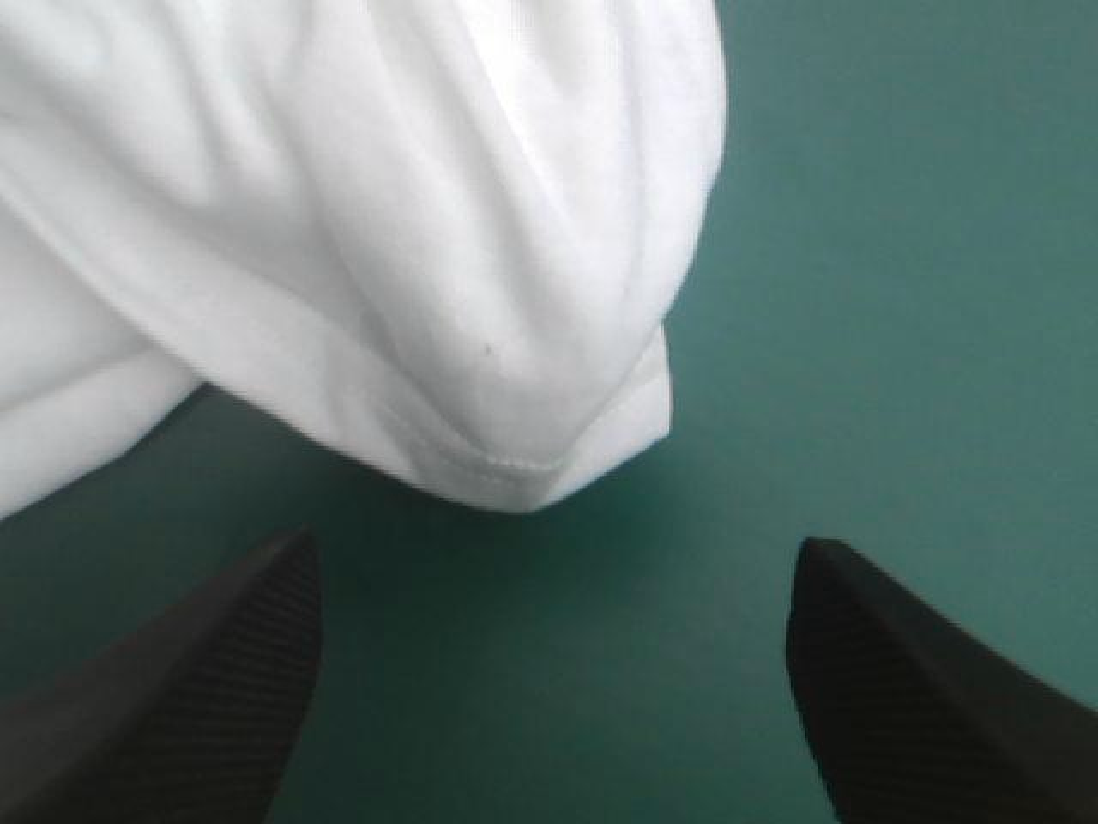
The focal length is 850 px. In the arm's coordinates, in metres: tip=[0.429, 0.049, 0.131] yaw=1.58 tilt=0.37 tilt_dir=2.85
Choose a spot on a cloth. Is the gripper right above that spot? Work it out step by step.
Cloth: at (253, 244)
Going straight down, the gripper lands at: (526, 528)
Gap right in the image ≈ -0.052 m
Gap up in the image ≈ 0.054 m
Image right, in the arm's axes = (cos(yaw), sin(yaw)) = (cos(1.58), sin(1.58)) = (-0.009, 1.000)
Image up, in the arm's axes = (-sin(yaw), cos(yaw)) = (-1.000, -0.009)
Move = gap right × image right + gap up × image up = -0.052 × (-0.009, 1.000) + 0.054 × (-1.000, -0.009) = (-0.054, -0.052) m
Target = tip + move = (0.429, 0.049) + (-0.054, -0.052) = (0.375, -0.003) m
Length of the move = √((-0.054)² + (-0.052)²) = 0.075 m
Lined up (within 0.02 m)? 0.075 ≥ 0.02, so no
